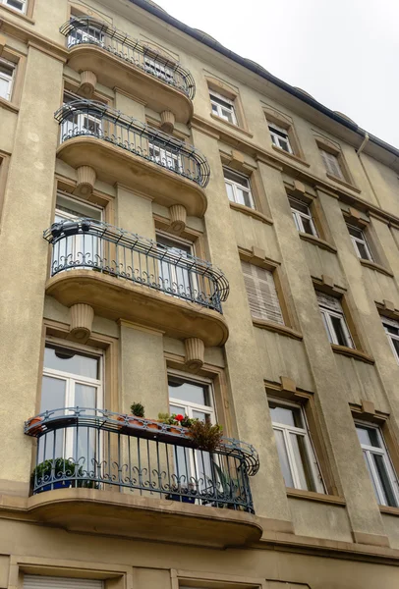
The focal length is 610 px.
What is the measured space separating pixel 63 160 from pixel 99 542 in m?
8.03

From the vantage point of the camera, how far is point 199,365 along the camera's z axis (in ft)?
38.4

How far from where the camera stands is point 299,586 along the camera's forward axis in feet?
32.5

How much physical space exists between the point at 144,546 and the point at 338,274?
10.4 metres

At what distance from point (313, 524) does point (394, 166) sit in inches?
679

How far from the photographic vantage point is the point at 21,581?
7.74 meters

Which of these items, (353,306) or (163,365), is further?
(353,306)

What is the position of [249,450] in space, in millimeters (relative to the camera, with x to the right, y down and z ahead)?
(886, 2780, 10867)

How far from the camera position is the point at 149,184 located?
1395 centimetres

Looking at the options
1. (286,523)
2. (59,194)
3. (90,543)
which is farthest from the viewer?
(59,194)

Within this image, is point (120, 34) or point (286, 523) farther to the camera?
point (120, 34)

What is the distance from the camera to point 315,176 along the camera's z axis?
1981cm

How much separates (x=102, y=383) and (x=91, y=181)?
4788 mm

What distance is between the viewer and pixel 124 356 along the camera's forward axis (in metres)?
10.7

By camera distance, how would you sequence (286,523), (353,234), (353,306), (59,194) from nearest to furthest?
(286,523) < (59,194) < (353,306) < (353,234)

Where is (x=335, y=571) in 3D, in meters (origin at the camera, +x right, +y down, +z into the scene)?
(2.35, 4.80, 10.53)

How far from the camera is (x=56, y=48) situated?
1502 cm

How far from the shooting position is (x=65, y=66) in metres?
15.2

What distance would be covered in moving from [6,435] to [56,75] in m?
9.43

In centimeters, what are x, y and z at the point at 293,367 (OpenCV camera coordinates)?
(205, 160, 1331)

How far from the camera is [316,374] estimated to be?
530 inches

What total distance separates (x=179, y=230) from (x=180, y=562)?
7572mm

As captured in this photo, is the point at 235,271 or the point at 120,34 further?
the point at 120,34
